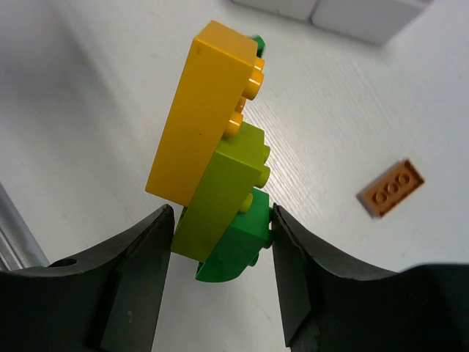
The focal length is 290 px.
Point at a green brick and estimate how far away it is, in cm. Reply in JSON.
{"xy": [246, 235], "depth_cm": 12.8}
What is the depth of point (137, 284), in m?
0.093
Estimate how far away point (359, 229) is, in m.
0.306
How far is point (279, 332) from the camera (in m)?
0.295
